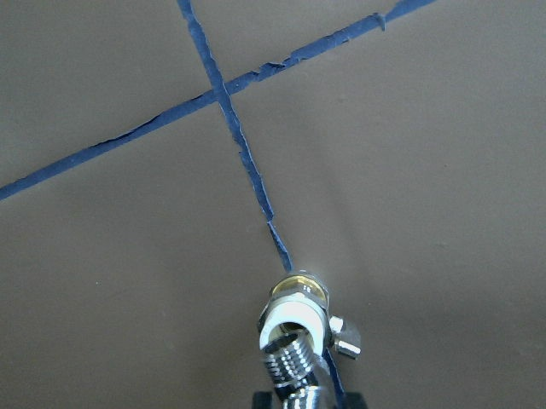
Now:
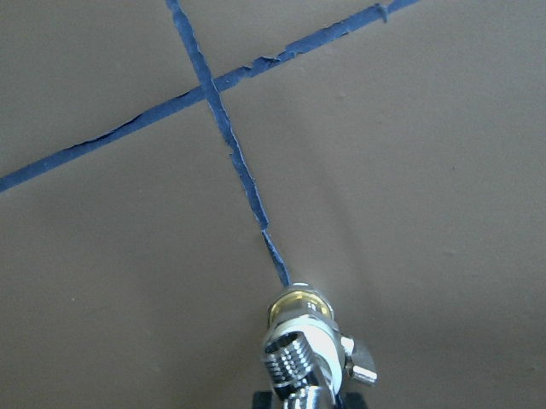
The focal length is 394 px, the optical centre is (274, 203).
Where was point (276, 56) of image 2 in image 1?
[282, 62]
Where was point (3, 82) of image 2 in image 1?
[35, 85]
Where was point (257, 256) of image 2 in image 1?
[263, 245]
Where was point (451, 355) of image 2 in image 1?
[441, 339]
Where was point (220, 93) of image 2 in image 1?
[230, 96]
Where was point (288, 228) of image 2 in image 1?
[292, 220]
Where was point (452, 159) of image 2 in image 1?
[444, 158]
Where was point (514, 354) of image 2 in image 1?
[500, 339]
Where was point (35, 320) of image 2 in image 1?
[63, 301]
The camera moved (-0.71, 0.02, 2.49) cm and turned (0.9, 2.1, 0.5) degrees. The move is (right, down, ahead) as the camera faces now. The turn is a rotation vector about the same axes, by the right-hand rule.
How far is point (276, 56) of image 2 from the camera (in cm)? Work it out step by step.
In image 1: (282, 62)
Lens distortion: small
With the camera's turn undone = (282, 62) rotated by (-0.9, -2.1, -0.5) degrees = (266, 69)
Parallax in y = 69 - 56 = 13 px
Pixels from centre = 69 - 203 = -134 px
Depth = (focal length × move down - pixels from centre × move ahead) / parallax = (394 × 0.02 - (-134) × 2.49) / 13 = (7.88 - (-333.66)) / 13 = 341.54 / 13 = 26.3 cm
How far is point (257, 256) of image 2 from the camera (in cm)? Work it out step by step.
In image 1: (263, 245)
Lens distortion: small
With the camera's turn undone = (263, 245) rotated by (-0.9, -2.1, -0.5) degrees = (249, 252)
Parallax in x = 249 - 257 = -8 px, too small to triangulate
Estimated depth ≈ 27.8 cm
